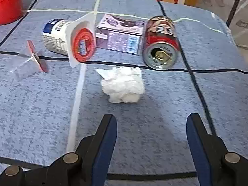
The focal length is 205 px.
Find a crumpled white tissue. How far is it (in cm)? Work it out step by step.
Location: (124, 85)
Edges: (100, 85), (144, 85)
Size in pixels = 144 - 100 = 44 px
True size ~ 4.9 cm
Depth = focal length * true size / size in pixels = 205 * 4.9 / 44 = 22.8 cm
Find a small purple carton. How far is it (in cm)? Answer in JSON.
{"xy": [119, 36], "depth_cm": 29.9}
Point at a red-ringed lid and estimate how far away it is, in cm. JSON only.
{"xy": [84, 45], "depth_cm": 27.1}
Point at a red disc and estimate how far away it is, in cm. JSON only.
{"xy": [37, 58], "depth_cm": 22.8}
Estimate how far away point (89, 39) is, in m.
0.281
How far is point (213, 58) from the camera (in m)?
0.340
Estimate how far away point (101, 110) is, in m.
0.219
